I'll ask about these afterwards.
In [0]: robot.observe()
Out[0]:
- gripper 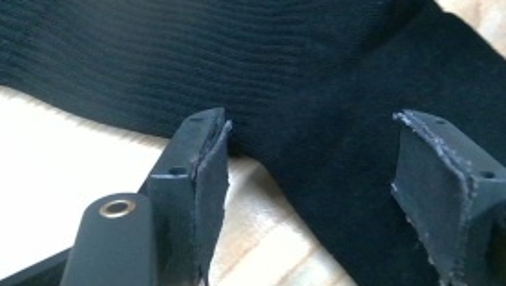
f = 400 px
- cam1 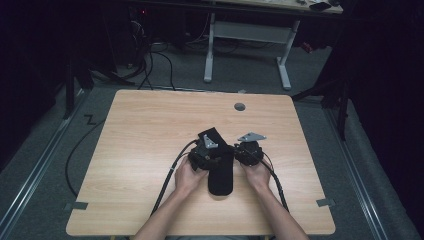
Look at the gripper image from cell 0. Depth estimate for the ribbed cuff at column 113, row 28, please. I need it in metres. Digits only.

0.120

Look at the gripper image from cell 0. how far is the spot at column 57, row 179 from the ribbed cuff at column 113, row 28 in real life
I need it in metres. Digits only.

0.048

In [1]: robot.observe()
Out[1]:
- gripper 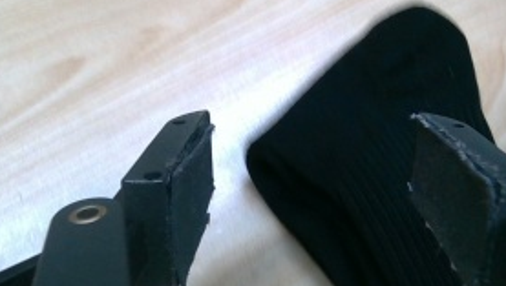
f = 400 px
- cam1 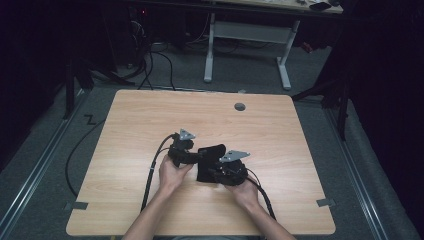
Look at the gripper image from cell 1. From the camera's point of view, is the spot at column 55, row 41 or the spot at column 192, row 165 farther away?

spot at column 55, row 41

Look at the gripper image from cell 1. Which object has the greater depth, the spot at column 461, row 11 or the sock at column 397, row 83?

spot at column 461, row 11

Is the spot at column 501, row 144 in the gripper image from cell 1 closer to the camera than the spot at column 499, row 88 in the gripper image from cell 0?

No

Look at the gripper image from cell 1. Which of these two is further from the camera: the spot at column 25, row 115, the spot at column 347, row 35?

spot at column 347, row 35

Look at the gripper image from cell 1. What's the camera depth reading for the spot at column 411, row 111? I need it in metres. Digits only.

0.172

